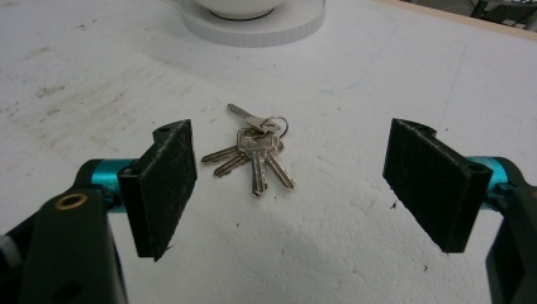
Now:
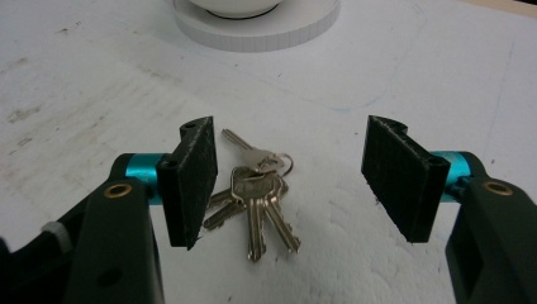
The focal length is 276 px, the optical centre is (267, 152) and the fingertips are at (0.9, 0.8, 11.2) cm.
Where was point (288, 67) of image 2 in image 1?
[281, 59]
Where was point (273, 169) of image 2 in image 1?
[272, 131]
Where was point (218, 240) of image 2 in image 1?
[227, 182]
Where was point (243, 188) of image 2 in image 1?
[248, 143]
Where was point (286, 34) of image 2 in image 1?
[280, 33]
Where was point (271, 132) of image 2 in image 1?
[269, 106]
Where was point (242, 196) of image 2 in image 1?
[247, 150]
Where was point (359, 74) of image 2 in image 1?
[341, 65]
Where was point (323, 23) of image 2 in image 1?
[312, 25]
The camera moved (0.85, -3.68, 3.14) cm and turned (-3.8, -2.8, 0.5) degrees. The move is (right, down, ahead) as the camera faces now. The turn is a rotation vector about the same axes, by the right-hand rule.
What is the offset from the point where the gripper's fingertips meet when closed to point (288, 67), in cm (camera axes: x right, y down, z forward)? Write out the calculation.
Same point in image 1: (281, 59)
Lens distortion: small
Corrected for the turn = (281, 59) rotated by (3.8, 2.8, -0.5) degrees = (294, 38)
Disparity in y = 38 − 67 = -29 px
Pixels from centre = 38 − 152 = -114 px
Depth = (focal length × move down − pixels from centre × move ahead) ÷ disparity = (276 × (-3.68) − (-114) × 3.14) ÷ (-29) = (-1015.68 − (-357.96)) ÷ (-29) = -657.72 ÷ (-29) = 22.7 cm
Right of the camera = (x − centre x) × depth ÷ focal length = (288 − 267) × 22.7 ÷ 276 = 1.7 cm
Down from the camera = (y − centre y) × depth ÷ focal length = (67 − 152) × 22.7 ÷ 276 = -7.0 cm
Offset = (right, down, depth) − fingertips = (1.7, -7.0, 22.7) − (0.9, 0.8, 11.2) = (0.8, -7.8, 11.5) cm
Between the fingers? no
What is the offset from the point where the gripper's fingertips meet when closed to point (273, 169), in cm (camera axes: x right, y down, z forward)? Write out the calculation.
Same point in image 1: (272, 131)
Lens distortion: small
Corrected for the turn = (272, 131) rotated by (3.8, 2.8, -0.5) degrees = (285, 112)
Disparity in y = 112 − 169 = -57 px
Pixels from centre = 112 − 152 = -40 px
Depth = (focal length × move down − pixels from centre × move ahead) ÷ disparity = (276 × (-3.68) − (-40) × 3.14) ÷ (-57) = (-1015.68 − (-125.6)) ÷ (-57) = -890.08 ÷ (-57) = 15.6 cm
Right of the camera = (x − centre x) × depth ÷ focal length = (273 − 267) × 15.6 ÷ 276 = 0.3 cm
Down from the camera = (y − centre y) × depth ÷ focal length = (169 − 152) × 15.6 ÷ 276 = 1.0 cm
Offset = (right, down, depth) − fingertips = (0.3, 1.0, 15.6) − (0.9, 0.8, 11.2) = (-0.6, 0.2, 4.4) cm
Between the fingers? no
